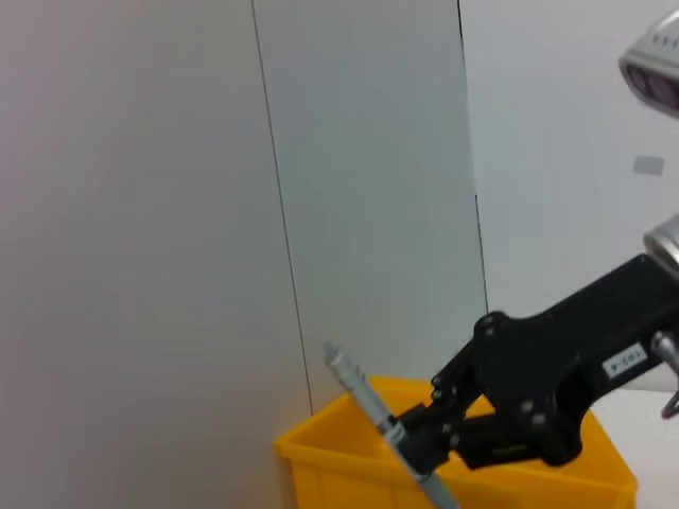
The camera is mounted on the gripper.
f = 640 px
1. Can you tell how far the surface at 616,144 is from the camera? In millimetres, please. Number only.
725
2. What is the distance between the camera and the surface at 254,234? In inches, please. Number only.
17.8
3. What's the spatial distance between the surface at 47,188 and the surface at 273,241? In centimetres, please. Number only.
18.0
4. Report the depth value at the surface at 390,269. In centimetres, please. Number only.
62.5
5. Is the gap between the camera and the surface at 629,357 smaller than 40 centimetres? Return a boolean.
True
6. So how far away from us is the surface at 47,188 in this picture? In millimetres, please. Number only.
321
